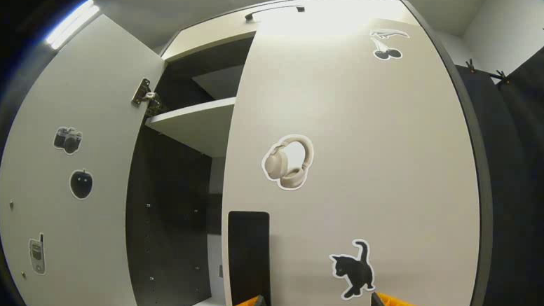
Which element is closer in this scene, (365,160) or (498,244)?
(365,160)

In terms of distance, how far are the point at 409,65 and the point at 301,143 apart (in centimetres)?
17.7

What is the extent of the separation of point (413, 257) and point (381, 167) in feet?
0.308

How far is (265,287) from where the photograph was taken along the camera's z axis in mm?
129

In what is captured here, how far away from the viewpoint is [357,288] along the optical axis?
0.139 m

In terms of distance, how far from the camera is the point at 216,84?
1.751ft

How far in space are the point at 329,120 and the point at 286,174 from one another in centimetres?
7.2

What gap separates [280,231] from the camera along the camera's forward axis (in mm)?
176

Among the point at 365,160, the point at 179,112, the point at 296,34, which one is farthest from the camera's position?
the point at 179,112

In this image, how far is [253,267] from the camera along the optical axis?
13.6 centimetres

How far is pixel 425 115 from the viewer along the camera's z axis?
7.30 inches

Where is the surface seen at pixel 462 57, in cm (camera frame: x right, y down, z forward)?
(125.9, -88.7, 102.7)

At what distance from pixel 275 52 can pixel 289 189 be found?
8.25 inches

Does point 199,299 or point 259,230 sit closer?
point 259,230

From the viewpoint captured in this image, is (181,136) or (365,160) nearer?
(365,160)

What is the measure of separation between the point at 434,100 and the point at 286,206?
201 millimetres

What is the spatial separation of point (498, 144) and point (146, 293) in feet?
3.746

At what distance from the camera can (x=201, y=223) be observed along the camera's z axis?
549 mm

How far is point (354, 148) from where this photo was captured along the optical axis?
18.9 cm

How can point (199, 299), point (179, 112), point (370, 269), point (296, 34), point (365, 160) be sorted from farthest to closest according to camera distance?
point (199, 299) → point (179, 112) → point (296, 34) → point (365, 160) → point (370, 269)

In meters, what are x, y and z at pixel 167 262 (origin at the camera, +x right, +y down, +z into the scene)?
(-0.239, 0.246, 0.390)

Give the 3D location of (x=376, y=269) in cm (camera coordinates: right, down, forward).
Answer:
(8.3, 10.5, 14.2)

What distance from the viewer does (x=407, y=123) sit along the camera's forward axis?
0.187 meters
